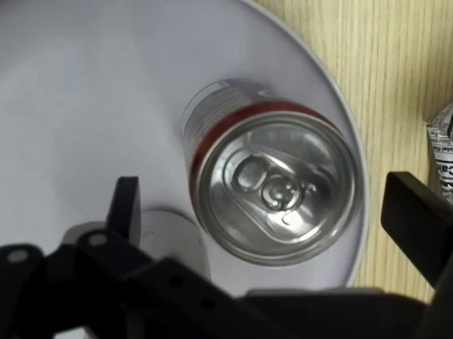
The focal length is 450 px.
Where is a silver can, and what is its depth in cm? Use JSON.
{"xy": [270, 159], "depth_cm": 14.5}
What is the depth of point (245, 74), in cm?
23.8
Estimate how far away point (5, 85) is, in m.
0.241
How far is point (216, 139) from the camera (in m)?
0.144
